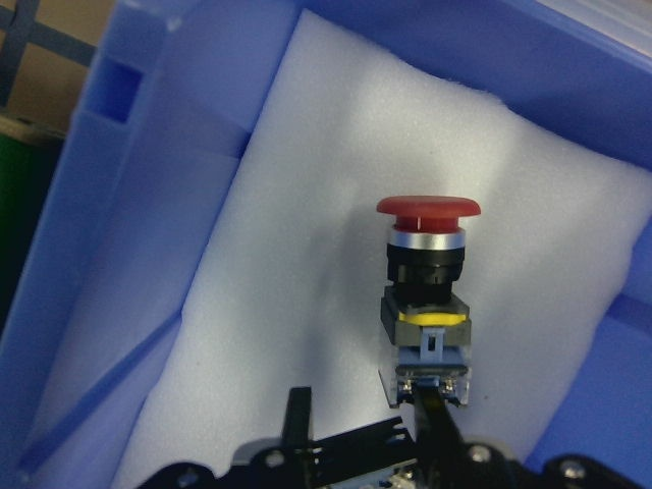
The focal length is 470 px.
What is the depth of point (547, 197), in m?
0.20
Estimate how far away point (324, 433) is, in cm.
21.8
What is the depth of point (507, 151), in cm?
20.2
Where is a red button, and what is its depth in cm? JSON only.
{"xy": [433, 214], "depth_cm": 17.2}
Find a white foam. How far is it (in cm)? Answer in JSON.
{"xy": [357, 129], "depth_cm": 19.9}
